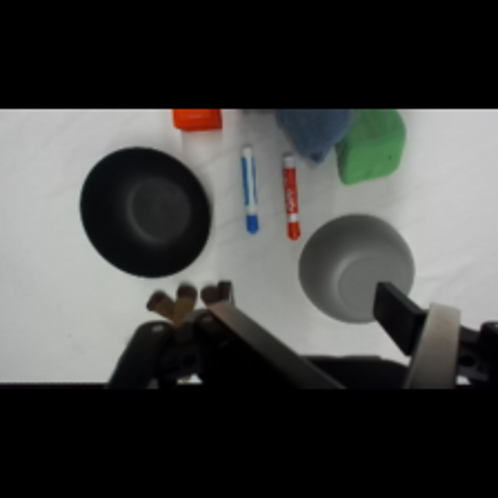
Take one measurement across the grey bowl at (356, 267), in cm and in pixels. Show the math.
True size: about 16.2 cm
Edges: (312, 302), (396, 233)
Size in the image = sqrt((396 - 312)^2 + (302 - 233)^2) = 109 px
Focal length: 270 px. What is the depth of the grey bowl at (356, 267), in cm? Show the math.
Depth = focal length * true size / size in the image = 270 * 16.2 / 109 = 40.1 cm
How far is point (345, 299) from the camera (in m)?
0.388
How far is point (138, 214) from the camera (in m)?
0.426
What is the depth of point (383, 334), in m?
0.474
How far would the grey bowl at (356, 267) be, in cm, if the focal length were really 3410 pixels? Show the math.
Depth = focal length * true size / size in the image = 3410 * 16.2 / 109 = 506.8 cm
